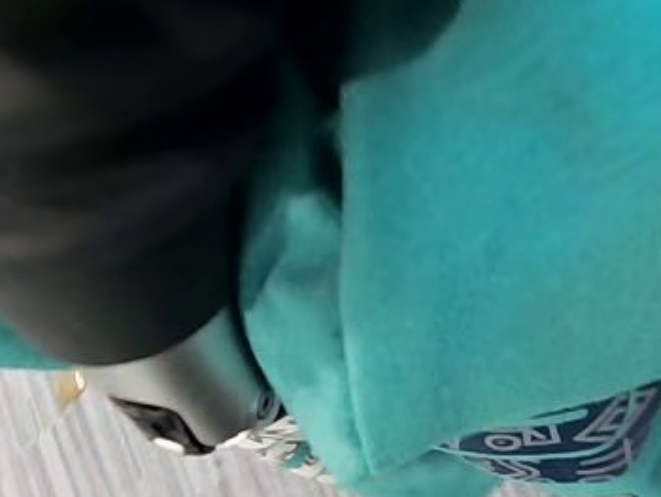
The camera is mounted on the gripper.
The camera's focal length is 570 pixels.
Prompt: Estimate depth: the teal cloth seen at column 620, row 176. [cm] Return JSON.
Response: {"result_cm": 5.7}

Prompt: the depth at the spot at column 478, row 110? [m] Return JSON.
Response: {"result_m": 0.058}

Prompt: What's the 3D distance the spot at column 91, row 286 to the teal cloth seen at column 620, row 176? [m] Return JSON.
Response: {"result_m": 0.056}

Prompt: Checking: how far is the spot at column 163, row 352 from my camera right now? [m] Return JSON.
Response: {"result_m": 0.075}

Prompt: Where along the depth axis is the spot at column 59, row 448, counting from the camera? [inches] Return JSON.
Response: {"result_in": 47.3}

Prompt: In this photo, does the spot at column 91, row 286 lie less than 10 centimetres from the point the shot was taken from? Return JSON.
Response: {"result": true}

